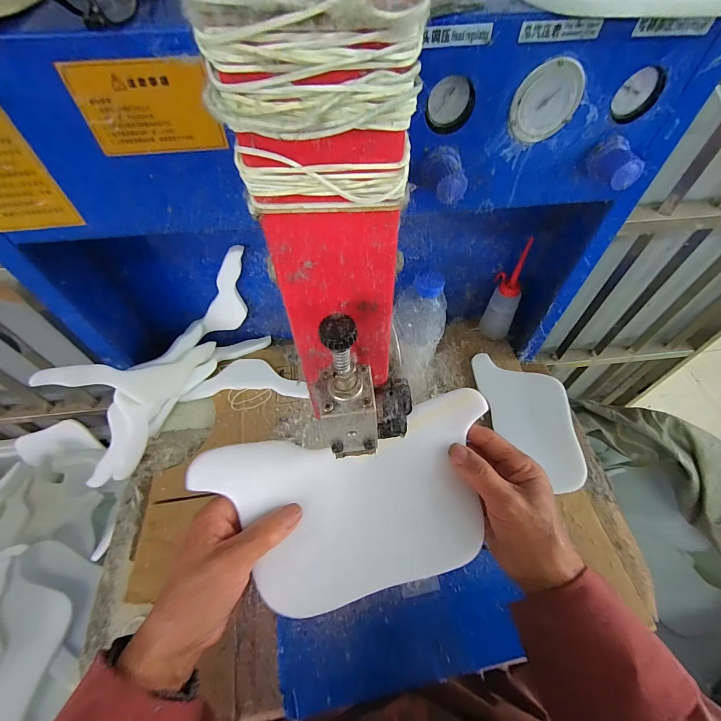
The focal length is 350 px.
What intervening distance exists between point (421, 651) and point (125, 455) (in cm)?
47.0

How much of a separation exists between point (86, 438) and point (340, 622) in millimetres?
737

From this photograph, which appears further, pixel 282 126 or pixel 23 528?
pixel 23 528

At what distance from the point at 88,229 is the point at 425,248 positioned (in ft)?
1.358

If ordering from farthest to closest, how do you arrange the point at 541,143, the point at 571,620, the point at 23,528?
the point at 23,528 → the point at 541,143 → the point at 571,620

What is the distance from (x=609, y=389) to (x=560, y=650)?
40.38 inches

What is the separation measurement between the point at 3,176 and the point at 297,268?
0.316 metres

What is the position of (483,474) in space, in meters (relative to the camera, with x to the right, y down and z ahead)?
(0.103, 0.095, 0.291)

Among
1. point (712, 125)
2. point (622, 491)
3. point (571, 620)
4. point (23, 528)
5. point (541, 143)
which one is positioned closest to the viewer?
point (571, 620)

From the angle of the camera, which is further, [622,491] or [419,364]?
[622,491]

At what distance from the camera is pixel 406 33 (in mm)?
98

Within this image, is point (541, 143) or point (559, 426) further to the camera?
point (559, 426)

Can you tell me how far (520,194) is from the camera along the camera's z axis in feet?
1.169

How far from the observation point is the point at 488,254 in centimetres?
55.1

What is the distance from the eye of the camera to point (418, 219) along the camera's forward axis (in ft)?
1.605

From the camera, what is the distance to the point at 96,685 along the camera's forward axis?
0.217m

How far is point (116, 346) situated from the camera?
48.3 centimetres

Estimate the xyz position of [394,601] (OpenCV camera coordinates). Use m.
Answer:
(0.040, 0.284, 0.410)

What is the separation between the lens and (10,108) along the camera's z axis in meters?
0.255

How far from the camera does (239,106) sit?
10.7 centimetres

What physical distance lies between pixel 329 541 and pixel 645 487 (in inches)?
29.82

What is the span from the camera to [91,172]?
0.294 meters

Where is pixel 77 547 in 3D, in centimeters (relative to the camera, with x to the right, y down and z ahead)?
(-50.6, 33.5, 62.4)
